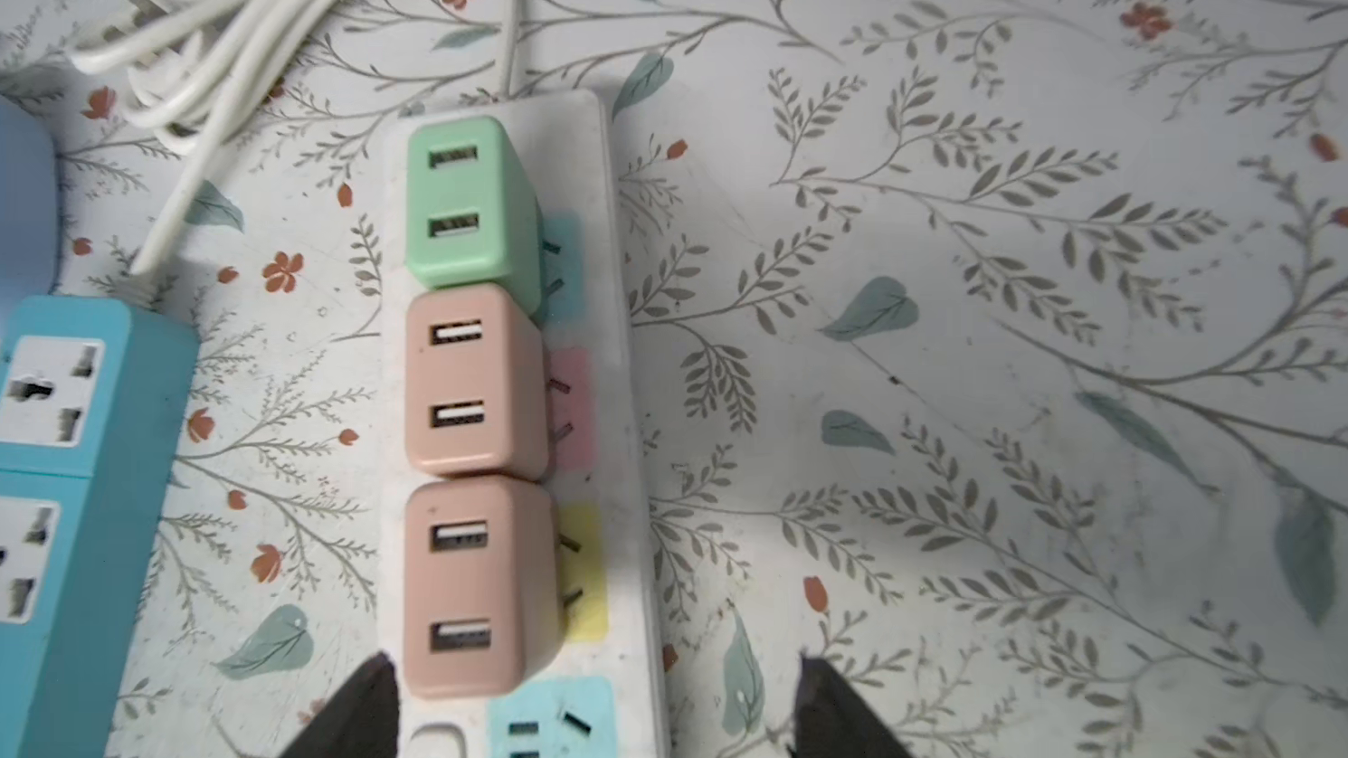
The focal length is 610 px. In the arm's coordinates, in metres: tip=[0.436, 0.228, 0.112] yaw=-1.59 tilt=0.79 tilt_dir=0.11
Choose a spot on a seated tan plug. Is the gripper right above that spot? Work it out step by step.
Seated tan plug: pixel (480, 585)
Spot straight below the gripper: (624, 635)
Error right in the picture ≈ -0.025 m
Error up in the picture ≈ 0.014 m
Picture right, in the arm's axes = (cos(yaw), sin(yaw)) = (cos(-1.59), sin(-1.59)) = (-0.019, -1.000)
Picture up, in the arm's axes = (-sin(yaw), cos(yaw)) = (1.000, -0.019)
Move = error right * picture right + error up * picture up = -0.025 * (-0.019, -1.000) + 0.014 * (1.000, -0.019) = (0.014, 0.025) m
Target = tip + move = (0.436, 0.228) + (0.014, 0.025) = (0.450, 0.253) m
Length of the move = sqrt(0.014^2 + 0.025^2) = 0.029 m
Lined up (within 0.02 m)? 0.029 >= 0.02, so no
